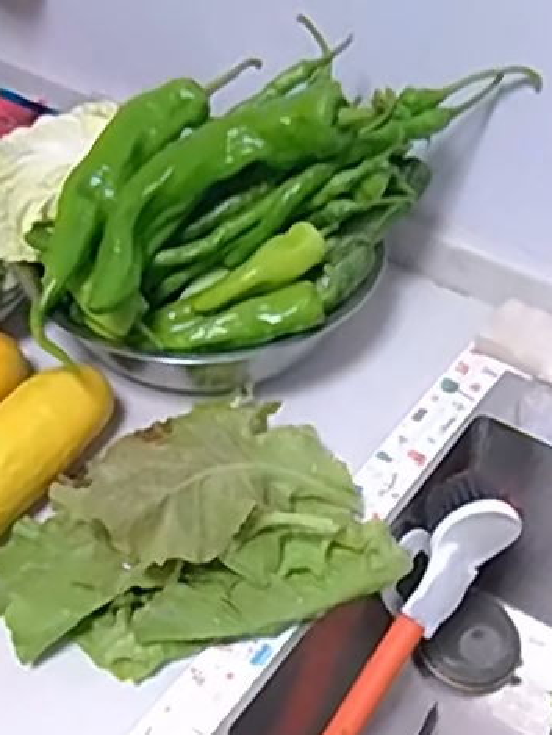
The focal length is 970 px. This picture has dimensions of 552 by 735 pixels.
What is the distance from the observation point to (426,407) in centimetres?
69.4

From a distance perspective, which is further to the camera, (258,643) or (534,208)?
(534,208)

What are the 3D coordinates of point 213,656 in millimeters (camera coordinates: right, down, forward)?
(-36, 166, 546)

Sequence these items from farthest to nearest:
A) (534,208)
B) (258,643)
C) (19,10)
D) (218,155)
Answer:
1. (19,10)
2. (534,208)
3. (218,155)
4. (258,643)

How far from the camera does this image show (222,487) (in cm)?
54.6

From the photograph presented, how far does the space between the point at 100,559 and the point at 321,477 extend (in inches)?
5.57

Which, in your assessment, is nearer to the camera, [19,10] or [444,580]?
[444,580]

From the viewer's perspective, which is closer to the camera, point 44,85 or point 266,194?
point 266,194

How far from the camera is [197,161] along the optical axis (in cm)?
63.0

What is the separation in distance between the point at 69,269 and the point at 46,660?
9.47 inches

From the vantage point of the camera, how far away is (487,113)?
2.314ft

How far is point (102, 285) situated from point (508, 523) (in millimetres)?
305

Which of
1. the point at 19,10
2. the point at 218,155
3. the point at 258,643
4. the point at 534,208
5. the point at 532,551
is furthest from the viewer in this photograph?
the point at 19,10

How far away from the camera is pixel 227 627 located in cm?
53.2

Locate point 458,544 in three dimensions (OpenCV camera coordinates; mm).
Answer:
(123, 119, 637)

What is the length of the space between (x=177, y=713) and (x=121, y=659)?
46mm

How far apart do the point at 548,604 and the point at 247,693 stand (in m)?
0.335

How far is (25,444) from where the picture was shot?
0.591 metres

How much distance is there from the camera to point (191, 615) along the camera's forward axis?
0.530 metres

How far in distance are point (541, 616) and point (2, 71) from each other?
731 mm

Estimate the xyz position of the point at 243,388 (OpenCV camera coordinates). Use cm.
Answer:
(-2.3, 1.5, 67.8)

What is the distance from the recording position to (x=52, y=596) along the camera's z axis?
0.534m

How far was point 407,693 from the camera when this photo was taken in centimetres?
71.9
